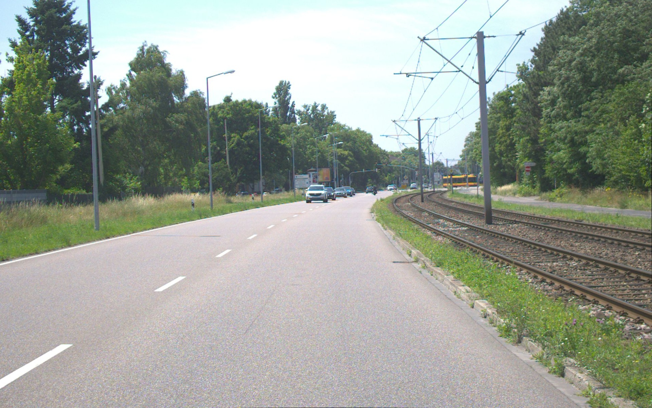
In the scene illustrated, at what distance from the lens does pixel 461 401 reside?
8673mm

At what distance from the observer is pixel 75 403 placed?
27.9ft

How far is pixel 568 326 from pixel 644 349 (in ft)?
4.12

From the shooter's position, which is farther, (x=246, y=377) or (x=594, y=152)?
(x=594, y=152)

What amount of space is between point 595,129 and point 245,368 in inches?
2750

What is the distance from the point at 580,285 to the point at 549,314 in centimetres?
600

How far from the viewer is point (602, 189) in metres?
79.7

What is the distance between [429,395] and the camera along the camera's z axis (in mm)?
8734

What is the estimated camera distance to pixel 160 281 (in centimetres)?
1993

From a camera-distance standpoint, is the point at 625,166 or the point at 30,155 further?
the point at 30,155

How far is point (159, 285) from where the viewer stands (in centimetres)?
1925

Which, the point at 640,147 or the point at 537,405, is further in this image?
the point at 640,147

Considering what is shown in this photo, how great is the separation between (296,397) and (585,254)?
59.8 feet

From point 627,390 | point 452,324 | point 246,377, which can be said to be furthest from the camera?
point 452,324

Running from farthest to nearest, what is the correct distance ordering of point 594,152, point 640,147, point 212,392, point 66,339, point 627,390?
1. point 594,152
2. point 640,147
3. point 66,339
4. point 212,392
5. point 627,390

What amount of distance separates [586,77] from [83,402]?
7443 cm

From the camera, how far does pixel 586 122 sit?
78.2 m

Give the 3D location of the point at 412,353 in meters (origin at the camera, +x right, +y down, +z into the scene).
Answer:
(0.85, 1.46, 11.16)

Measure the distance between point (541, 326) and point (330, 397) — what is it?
13.0 feet

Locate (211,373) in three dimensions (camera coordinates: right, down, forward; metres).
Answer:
(-0.95, 1.45, 9.75)

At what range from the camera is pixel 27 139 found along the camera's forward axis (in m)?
71.5

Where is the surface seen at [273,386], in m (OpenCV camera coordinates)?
(-0.40, 1.45, 9.12)

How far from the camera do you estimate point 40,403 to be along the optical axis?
8332 millimetres
